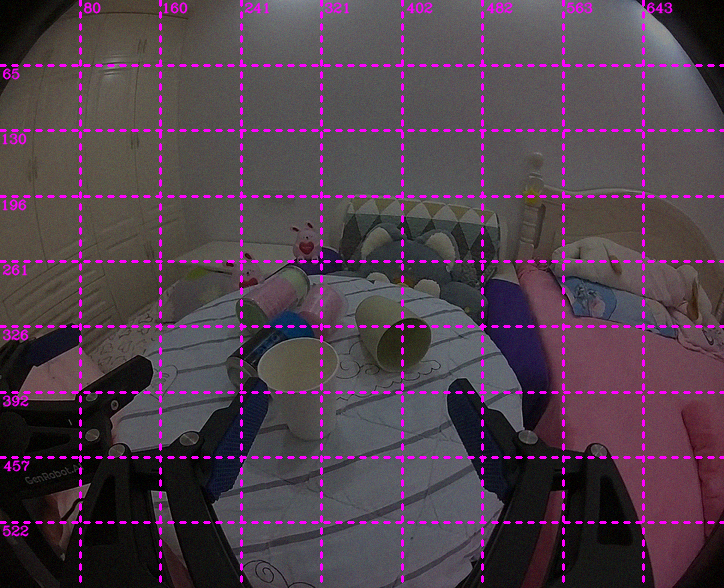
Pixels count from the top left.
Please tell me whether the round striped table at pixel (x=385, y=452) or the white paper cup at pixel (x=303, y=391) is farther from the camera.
The round striped table.
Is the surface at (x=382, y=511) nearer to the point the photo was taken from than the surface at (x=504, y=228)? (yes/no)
Yes.
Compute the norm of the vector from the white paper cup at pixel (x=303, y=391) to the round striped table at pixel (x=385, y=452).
0.107 metres.
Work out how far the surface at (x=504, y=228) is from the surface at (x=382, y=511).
1.127 metres.
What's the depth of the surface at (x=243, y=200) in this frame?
1.542 metres.
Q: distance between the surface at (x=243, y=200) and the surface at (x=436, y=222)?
1.181 metres.
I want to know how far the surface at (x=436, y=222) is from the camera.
1.058 metres.
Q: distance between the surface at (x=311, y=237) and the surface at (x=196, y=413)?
0.867 metres.
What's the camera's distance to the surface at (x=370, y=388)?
0.323 metres.
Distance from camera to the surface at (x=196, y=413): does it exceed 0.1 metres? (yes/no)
Yes.
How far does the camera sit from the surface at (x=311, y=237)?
1.043 metres.
